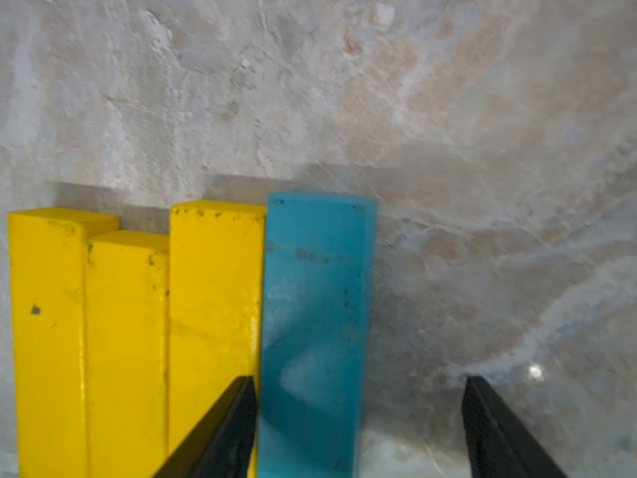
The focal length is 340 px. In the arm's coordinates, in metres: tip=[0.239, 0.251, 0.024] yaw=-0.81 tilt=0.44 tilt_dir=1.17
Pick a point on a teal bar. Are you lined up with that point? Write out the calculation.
Teal bar: pixel (314, 317)
Going straight down, the gripper lands at: (365, 395)
Gap right in the picture ~ -0.015 m
Gap up in the picture ~ 0.021 m
Picture right, in the arm's axes = (cos(yaw), sin(yaw)) = (cos(-0.81), sin(-0.81)) = (0.689, -0.724)
Picture up, in the arm's axes = (-sin(yaw), cos(yaw)) = (0.724, 0.689)
Move = gap right * picture right + gap up * picture up = -0.015 * (0.689, -0.724) + 0.021 * (0.724, 0.689) = (0.005, 0.025) m
Target = tip + move = (0.239, 0.251) + (0.005, 0.025) = (0.244, 0.276) m
Length of the move = sqrt(0.005**2 + 0.025**2) = 0.025 m
Lined up (within 0.02 m)? 0.025 >= 0.02, so no
